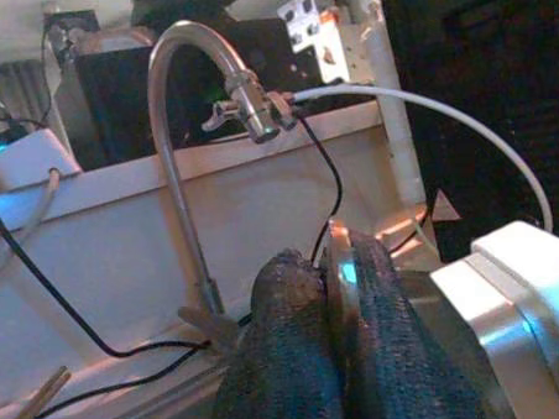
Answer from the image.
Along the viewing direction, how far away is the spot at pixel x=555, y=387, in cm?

Its depth is about 9.0 centimeters.

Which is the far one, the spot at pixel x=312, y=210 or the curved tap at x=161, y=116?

The spot at pixel x=312, y=210 is farther.

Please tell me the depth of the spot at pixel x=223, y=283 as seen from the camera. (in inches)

It's 23.7 inches away.

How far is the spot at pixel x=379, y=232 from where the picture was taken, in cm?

About 75.5 centimeters from the camera.

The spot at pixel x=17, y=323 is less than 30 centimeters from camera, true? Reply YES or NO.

NO

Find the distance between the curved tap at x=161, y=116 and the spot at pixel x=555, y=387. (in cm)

Around 46.0 centimeters, point to point.

